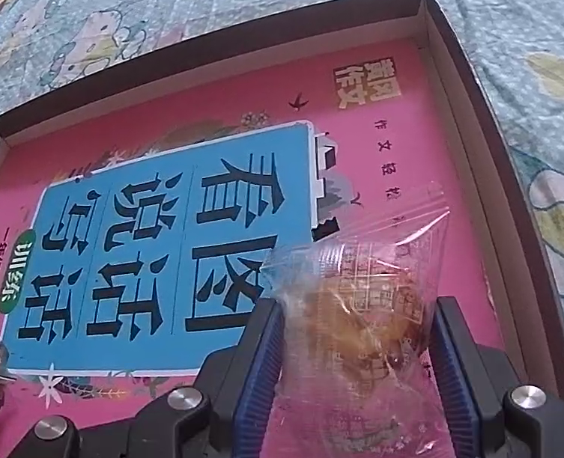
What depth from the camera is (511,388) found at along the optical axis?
75 millimetres

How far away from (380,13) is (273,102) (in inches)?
2.83

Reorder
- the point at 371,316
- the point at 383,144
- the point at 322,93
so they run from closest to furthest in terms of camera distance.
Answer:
the point at 371,316 → the point at 383,144 → the point at 322,93

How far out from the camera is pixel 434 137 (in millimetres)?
182

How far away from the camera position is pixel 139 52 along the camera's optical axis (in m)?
0.308

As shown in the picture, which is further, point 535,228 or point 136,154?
point 136,154

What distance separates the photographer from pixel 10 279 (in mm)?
223

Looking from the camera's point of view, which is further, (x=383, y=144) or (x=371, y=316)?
(x=383, y=144)

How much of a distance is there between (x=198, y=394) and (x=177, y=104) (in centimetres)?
20.3

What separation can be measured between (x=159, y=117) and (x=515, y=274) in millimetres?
202

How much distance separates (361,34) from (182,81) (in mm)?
105

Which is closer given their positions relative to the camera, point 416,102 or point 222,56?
point 416,102

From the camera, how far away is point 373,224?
0.169m

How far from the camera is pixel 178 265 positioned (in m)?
0.189

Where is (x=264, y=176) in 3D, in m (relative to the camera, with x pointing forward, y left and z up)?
(0.201, 0.008, 0.023)

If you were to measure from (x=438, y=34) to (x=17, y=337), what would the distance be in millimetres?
251

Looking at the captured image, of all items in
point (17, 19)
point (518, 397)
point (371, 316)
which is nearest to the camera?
point (518, 397)

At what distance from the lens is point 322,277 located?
0.114 m

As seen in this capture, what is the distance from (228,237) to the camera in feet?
0.620

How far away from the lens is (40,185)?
0.256m

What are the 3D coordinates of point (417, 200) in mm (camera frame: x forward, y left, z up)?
(169, -51, 11)

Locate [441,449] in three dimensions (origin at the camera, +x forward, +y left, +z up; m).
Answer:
(0.110, -0.041, -0.061)

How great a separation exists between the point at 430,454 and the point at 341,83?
0.566 feet
